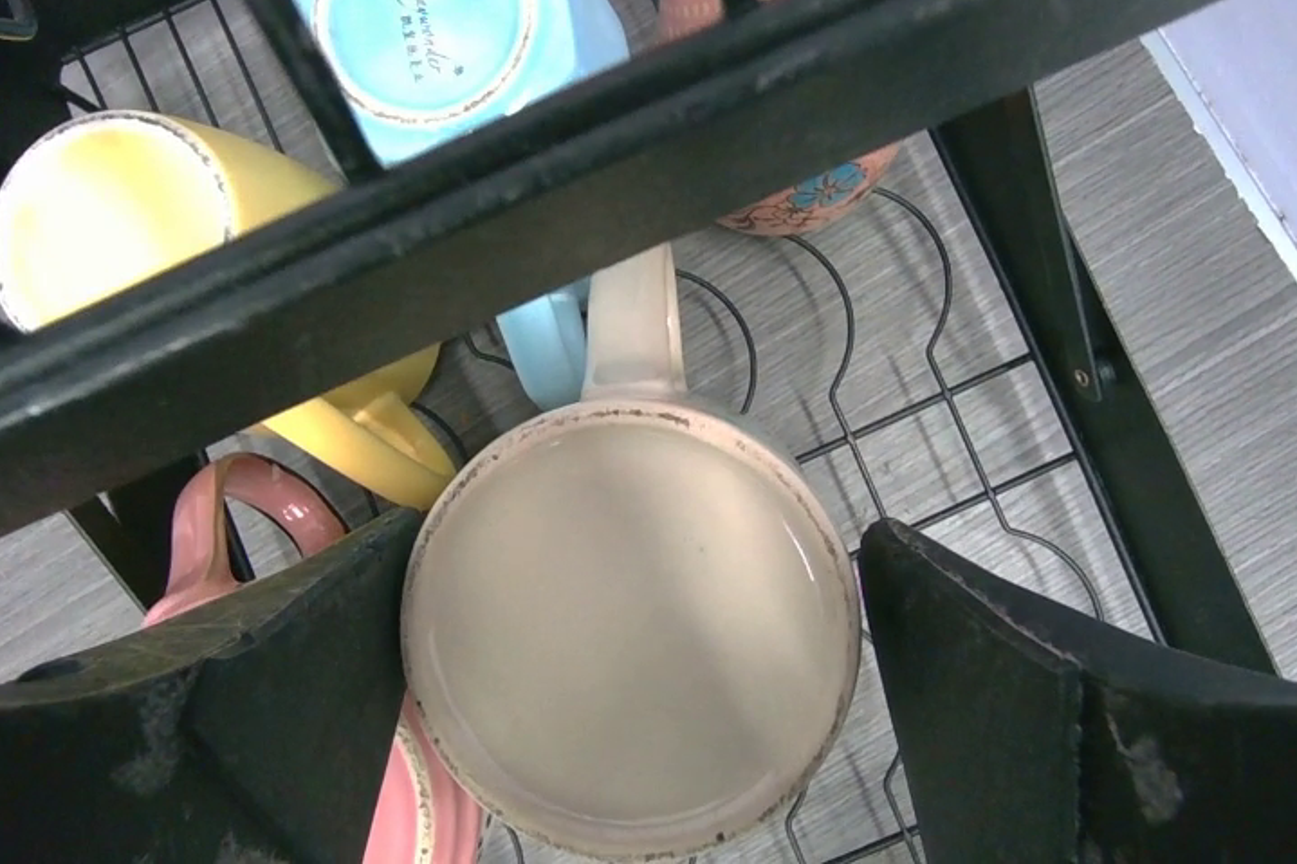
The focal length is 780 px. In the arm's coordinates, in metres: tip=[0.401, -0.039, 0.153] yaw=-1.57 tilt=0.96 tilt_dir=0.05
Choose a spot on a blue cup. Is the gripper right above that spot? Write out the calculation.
Blue cup: at (441, 62)
Spot straight below the gripper: (641, 535)
Gap right in the image ≈ -0.040 m
Gap up in the image ≈ 0.094 m
Image right, in the arm's axes = (cos(yaw), sin(yaw)) = (cos(-1.57), sin(-1.57)) = (0.001, -1.000)
Image up, in the arm's axes = (-sin(yaw), cos(yaw)) = (1.000, 0.001)
Move = gap right × image right + gap up × image up = -0.040 × (0.001, -1.000) + 0.094 × (1.000, 0.001) = (0.094, 0.040) m
New position = tip + move = (0.401, -0.039) + (0.094, 0.040) = (0.495, 0.001) m
Distance to move = √(0.094² + 0.040²) = 0.102 m
Lined up (within 0.02 m)? 0.102 ≥ 0.02, so no
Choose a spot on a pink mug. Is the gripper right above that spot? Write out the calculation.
Pink mug: at (426, 828)
Spot straight below the gripper: (641, 535)
Gap right in the image ≈ -0.040 m
Gap up in the image ≈ -0.056 m
Image right, in the arm's axes = (cos(yaw), sin(yaw)) = (cos(-1.57), sin(-1.57)) = (0.001, -1.000)
Image up, in the arm's axes = (-sin(yaw), cos(yaw)) = (1.000, 0.001)
Move = gap right × image right + gap up × image up = -0.040 × (0.001, -1.000) + (-0.056) × (1.000, 0.001) = (-0.056, 0.040) m
New position = tip + move = (0.401, -0.039) + (-0.056, 0.040) = (0.345, 0.001) m
Distance to move = √((-0.056)² + 0.040²) = 0.069 m
Lined up (within 0.02 m)? 0.069 ≥ 0.02, so no
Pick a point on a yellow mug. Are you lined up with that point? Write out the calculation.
Yellow mug: at (134, 188)
Spot straight below the gripper: (641, 535)
Gap right in the image ≈ -0.110 m
Gap up in the image ≈ 0.073 m
Image right, in the arm's axes = (cos(yaw), sin(yaw)) = (cos(-1.57), sin(-1.57)) = (0.001, -1.000)
Image up, in the arm's axes = (-sin(yaw), cos(yaw)) = (1.000, 0.001)
Move = gap right × image right + gap up × image up = -0.110 × (0.001, -1.000) + 0.073 × (1.000, 0.001) = (0.073, 0.110) m
New position = tip + move = (0.401, -0.039) + (0.073, 0.110) = (0.474, 0.071) m
Distance to move = √(0.073² + 0.110²) = 0.132 m
Lined up (within 0.02 m)? 0.132 ≥ 0.02, so no
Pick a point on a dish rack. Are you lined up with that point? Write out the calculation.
Dish rack: at (888, 377)
Spot straight below the gripper: (641, 535)
Gap right in the image ≈ 0.078 m
Gap up in the image ≈ 0.051 m
Image right, in the arm's axes = (cos(yaw), sin(yaw)) = (cos(-1.57), sin(-1.57)) = (0.001, -1.000)
Image up, in the arm's axes = (-sin(yaw), cos(yaw)) = (1.000, 0.001)
Move = gap right × image right + gap up × image up = 0.078 × (0.001, -1.000) + 0.051 × (1.000, 0.001) = (0.051, -0.078) m
New position = tip + move = (0.401, -0.039) + (0.051, -0.078) = (0.452, -0.117) m
Distance to move = √(0.051² + (-0.078)²) = 0.093 m
Lined up (within 0.02 m)? 0.093 ≥ 0.02, so no
